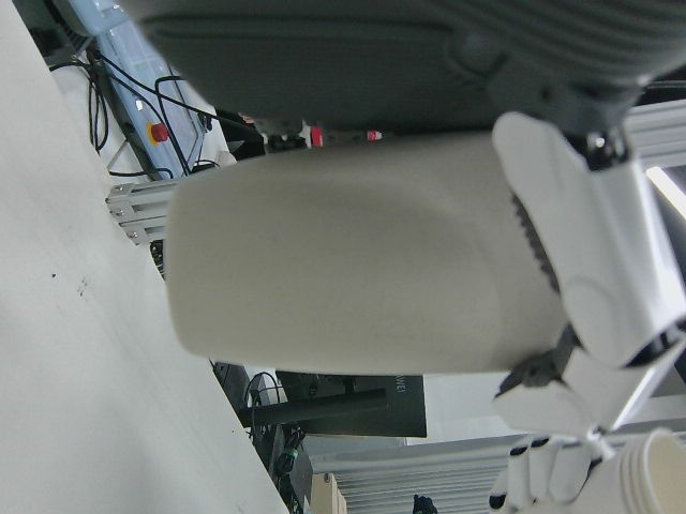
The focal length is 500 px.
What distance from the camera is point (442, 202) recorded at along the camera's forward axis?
4.18 inches

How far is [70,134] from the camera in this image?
495 mm

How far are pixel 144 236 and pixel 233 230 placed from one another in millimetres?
495

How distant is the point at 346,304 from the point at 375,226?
0.061ft

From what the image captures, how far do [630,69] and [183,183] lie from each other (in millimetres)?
104

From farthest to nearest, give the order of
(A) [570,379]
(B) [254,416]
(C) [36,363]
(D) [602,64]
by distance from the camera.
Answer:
(B) [254,416] → (C) [36,363] → (A) [570,379] → (D) [602,64]

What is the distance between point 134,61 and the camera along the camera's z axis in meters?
0.752

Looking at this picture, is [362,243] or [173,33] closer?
[173,33]

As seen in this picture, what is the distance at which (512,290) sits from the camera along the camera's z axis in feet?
0.347

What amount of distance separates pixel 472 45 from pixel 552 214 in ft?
0.097

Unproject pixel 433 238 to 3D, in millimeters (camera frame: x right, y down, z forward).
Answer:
(19, -4, 106)

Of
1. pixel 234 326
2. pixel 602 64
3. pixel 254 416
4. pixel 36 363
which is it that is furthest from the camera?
pixel 254 416

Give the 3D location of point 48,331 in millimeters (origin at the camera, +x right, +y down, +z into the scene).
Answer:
(-255, 66, 427)

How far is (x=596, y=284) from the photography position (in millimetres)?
81

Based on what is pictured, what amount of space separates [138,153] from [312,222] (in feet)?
2.507

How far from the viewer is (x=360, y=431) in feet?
4.062

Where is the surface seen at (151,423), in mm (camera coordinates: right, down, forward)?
(-225, 197, 578)

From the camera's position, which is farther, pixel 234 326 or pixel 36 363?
pixel 36 363

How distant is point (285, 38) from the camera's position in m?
0.077

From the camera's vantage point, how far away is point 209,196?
0.123 m

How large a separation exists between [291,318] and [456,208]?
0.045 metres

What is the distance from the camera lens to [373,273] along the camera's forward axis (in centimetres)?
10.9

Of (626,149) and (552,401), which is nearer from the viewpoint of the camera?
(626,149)
